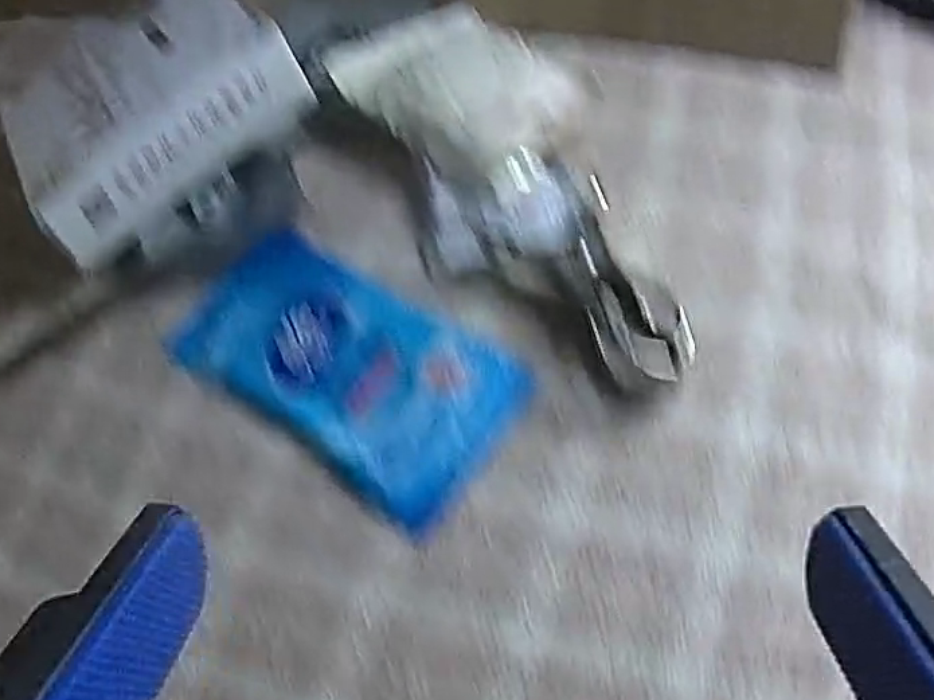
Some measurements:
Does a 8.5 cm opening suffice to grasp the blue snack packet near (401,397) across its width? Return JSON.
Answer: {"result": true}
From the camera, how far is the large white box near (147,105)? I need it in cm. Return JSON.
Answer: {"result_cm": 28.7}
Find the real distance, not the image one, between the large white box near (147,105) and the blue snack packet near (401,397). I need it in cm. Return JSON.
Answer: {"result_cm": 14.8}
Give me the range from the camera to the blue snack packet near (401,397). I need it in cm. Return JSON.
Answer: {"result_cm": 26.0}
